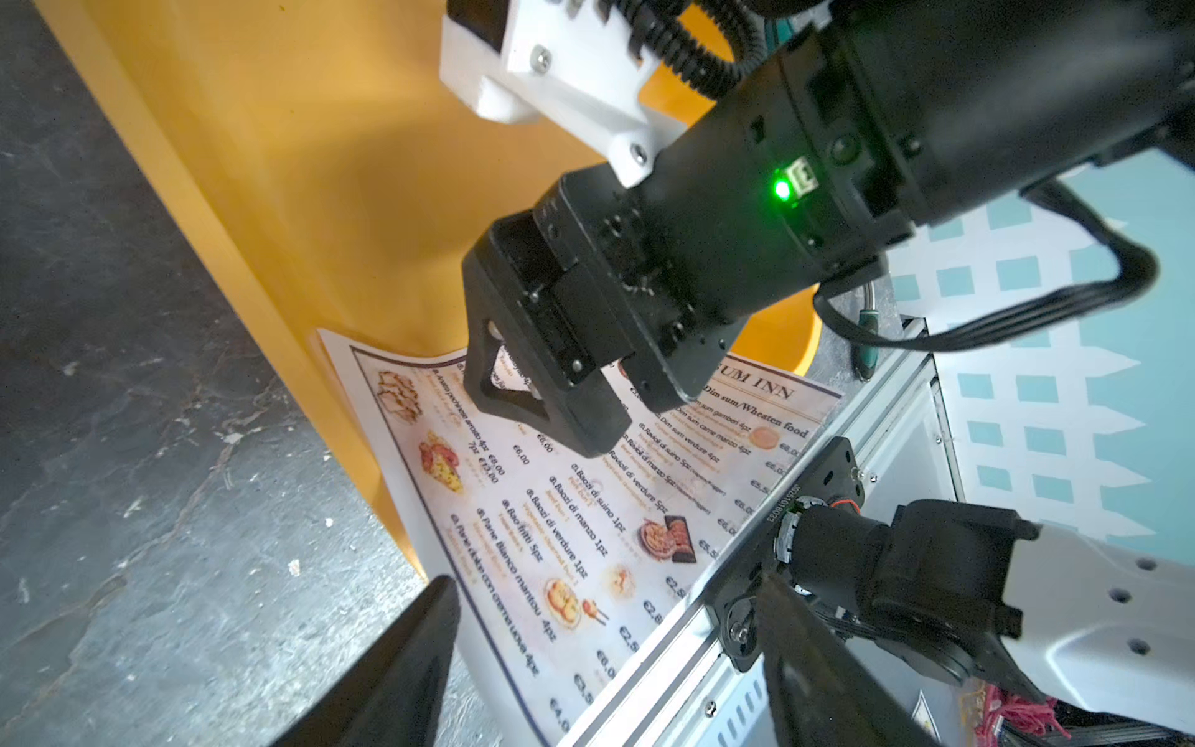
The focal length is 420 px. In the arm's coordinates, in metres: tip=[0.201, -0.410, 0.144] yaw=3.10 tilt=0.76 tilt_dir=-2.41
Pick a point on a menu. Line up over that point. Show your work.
Menu: pixel (574, 546)
Going straight down, the gripper lands at: (506, 523)
Gap right in the picture ≈ 0.021 m
Gap up in the picture ≈ -0.008 m
Picture right, in the arm's axes = (cos(yaw), sin(yaw)) = (cos(3.10), sin(3.10)) = (-0.999, 0.042)
Picture up, in the arm's axes = (-sin(yaw), cos(yaw)) = (-0.042, -0.999)
Move = gap right × picture right + gap up × picture up = 0.021 × (-0.999, 0.042) + (-0.008) × (-0.042, -0.999) = (-0.021, 0.009) m
Goal = tip + move = (0.201, -0.410) + (-0.021, 0.009) = (0.180, -0.401) m
Distance to move = √((-0.021)² + 0.009²) = 0.023 m
Lined up before the move (within 0.02 m)? 0.023 ≥ 0.02, so no
